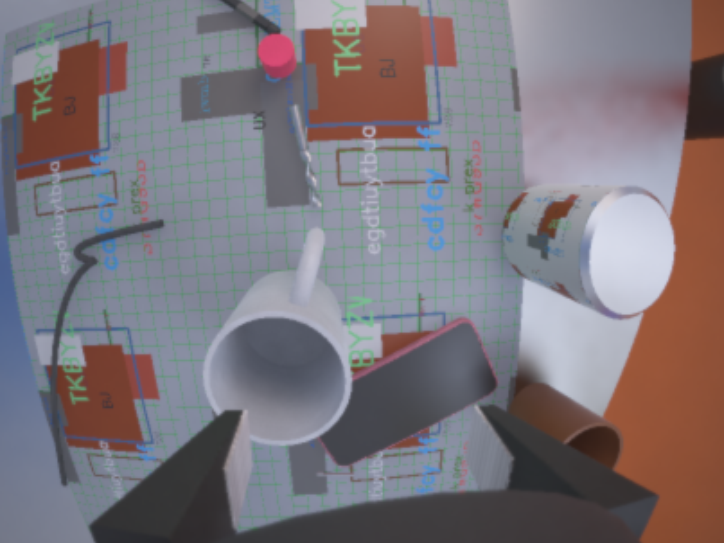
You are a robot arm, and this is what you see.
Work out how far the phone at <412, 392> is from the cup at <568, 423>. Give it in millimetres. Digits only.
118
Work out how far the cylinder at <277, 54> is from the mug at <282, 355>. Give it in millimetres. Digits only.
206
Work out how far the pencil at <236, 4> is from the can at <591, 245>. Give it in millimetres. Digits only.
270
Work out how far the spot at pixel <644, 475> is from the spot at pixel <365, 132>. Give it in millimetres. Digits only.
2066
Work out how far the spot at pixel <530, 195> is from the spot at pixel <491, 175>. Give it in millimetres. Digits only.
34
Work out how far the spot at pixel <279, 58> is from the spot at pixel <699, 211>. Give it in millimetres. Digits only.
1745
